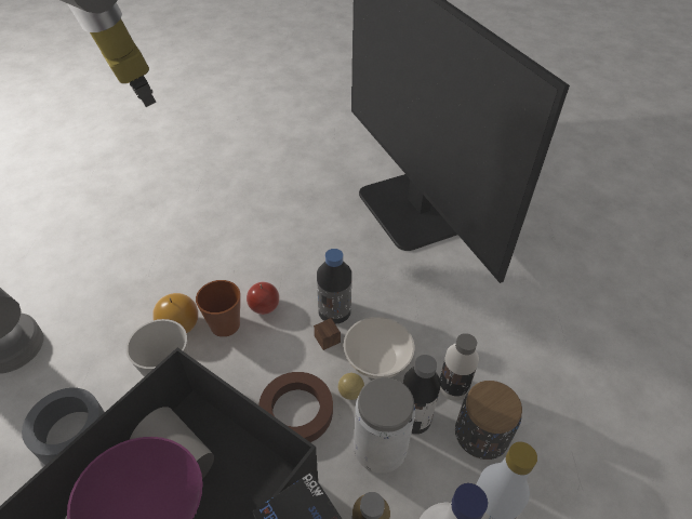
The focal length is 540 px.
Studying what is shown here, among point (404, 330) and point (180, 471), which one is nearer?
point (180, 471)

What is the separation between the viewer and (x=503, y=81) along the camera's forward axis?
2.570ft

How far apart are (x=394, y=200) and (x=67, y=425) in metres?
0.758

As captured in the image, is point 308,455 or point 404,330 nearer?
point 308,455

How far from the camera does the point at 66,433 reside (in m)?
0.840

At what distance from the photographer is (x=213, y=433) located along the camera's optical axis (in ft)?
2.753

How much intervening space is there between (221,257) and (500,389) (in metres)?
0.599

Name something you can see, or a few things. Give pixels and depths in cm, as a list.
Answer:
- bottle (423, 390): 75.9 cm
- block (327, 334): 93.0 cm

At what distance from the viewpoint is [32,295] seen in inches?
40.37

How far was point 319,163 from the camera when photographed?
131.4cm

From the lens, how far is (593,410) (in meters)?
0.875

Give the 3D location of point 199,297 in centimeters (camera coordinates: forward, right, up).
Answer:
(93.1, -25.1, -6.6)

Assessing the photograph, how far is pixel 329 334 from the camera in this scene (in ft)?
3.050

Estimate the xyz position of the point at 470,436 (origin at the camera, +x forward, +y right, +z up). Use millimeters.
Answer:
(785, 180, -255)

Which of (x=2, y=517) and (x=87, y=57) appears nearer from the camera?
(x=2, y=517)

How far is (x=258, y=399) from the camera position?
2.894 feet

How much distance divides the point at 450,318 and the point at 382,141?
448mm

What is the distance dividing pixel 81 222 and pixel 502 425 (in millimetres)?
937
